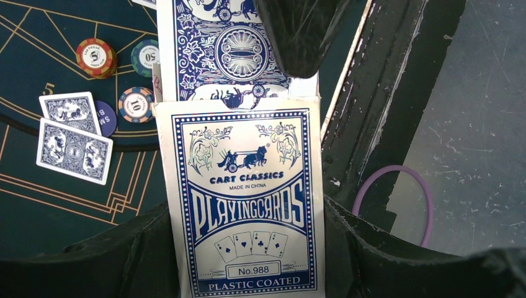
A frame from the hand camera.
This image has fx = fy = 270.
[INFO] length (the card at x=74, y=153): 0.088 m
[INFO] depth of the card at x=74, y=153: 0.328 m
